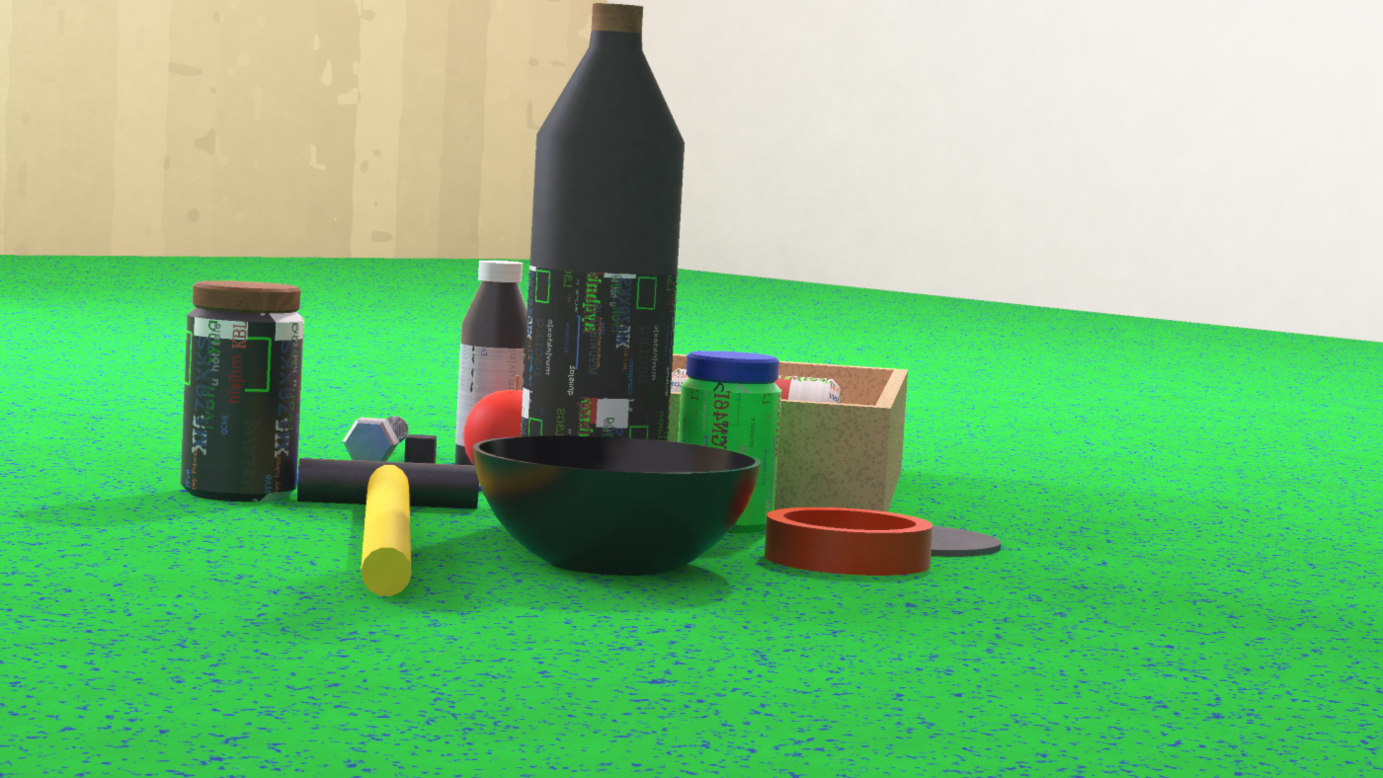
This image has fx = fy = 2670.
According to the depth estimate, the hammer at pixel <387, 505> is 1.5m from the camera.
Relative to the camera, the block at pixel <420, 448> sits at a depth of 1.8m.
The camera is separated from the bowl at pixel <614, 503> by 1.4m.
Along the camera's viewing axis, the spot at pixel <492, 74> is 4.7m out.
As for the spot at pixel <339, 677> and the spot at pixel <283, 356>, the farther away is the spot at pixel <283, 356>.
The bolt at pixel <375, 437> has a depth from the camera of 1.8m.
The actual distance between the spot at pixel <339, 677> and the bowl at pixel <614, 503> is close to 0.3m.
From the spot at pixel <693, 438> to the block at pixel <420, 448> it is 0.3m.
